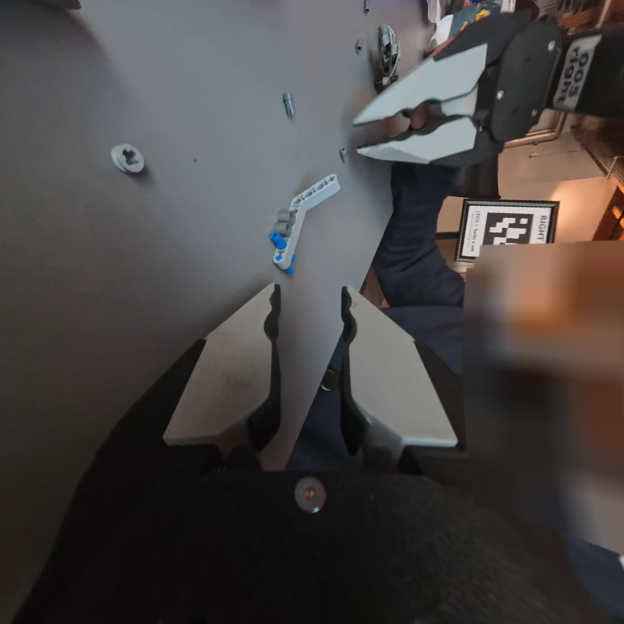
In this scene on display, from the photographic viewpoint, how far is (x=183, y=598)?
3.9 centimetres

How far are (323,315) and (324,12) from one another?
8.25 inches

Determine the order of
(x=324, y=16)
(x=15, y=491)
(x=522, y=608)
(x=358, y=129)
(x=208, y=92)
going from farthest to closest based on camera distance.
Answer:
(x=358, y=129)
(x=324, y=16)
(x=208, y=92)
(x=15, y=491)
(x=522, y=608)

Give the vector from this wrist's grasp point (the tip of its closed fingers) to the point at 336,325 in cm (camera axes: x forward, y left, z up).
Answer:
(9.5, -2.3, -2.8)

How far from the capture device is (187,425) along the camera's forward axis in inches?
2.60

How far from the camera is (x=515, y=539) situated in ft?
0.154

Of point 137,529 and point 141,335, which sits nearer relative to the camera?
point 137,529

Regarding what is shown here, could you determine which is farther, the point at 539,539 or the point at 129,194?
the point at 129,194

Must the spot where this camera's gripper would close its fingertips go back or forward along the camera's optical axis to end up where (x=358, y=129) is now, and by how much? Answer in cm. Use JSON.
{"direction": "forward", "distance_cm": 10.2}

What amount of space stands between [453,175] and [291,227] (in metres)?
0.305

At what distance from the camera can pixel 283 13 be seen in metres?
0.140

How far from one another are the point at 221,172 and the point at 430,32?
793 mm

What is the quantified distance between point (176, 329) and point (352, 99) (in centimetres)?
25.2

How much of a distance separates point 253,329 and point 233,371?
2.1 cm

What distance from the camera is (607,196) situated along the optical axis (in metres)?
4.423

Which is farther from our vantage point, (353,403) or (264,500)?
(353,403)

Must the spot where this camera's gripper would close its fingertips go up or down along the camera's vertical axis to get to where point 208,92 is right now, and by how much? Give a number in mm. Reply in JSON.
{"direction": "up", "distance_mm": 73}

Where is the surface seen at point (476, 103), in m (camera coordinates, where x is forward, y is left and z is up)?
(0.220, -0.138, 0.175)

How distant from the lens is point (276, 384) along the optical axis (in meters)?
0.077

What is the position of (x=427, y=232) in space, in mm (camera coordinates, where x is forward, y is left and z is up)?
(426, -188, 130)

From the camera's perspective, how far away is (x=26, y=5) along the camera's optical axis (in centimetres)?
6.0

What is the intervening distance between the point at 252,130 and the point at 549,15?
0.235 meters

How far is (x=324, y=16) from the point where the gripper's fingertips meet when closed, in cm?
18.9

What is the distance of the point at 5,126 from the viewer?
60mm

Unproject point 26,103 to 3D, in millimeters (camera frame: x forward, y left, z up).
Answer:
(62, 68, 49)

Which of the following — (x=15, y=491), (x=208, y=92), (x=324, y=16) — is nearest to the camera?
(x=15, y=491)

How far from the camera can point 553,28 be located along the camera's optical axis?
18.6 cm
